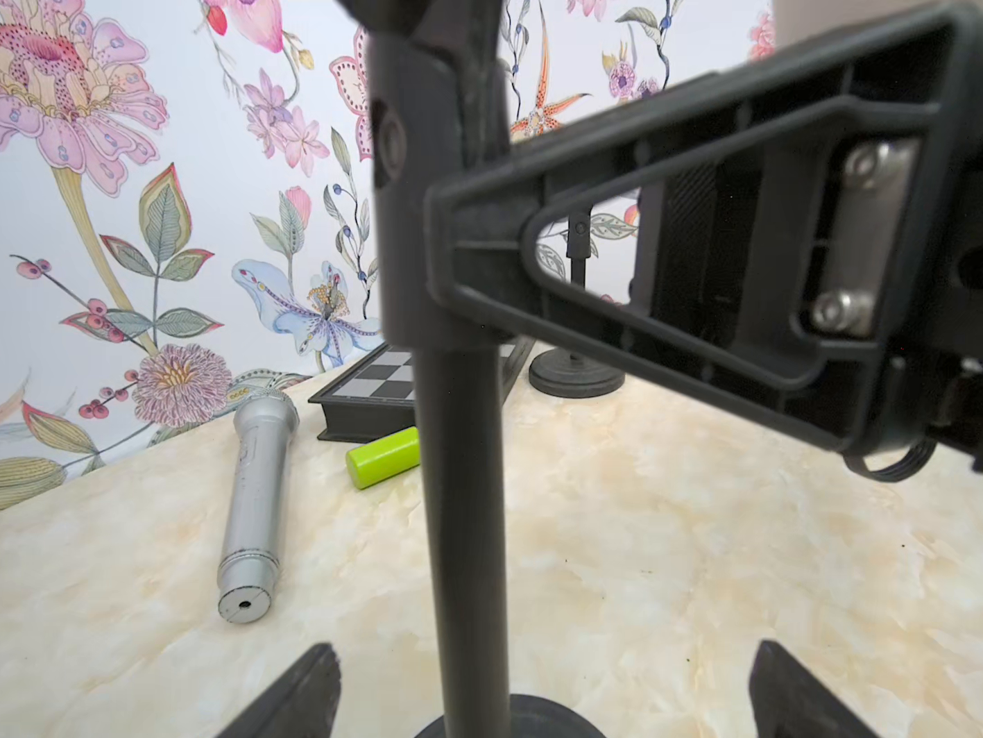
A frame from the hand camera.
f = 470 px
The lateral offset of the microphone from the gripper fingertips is 19.8 centimeters to the left.
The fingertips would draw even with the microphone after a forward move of 19.2 centimeters.
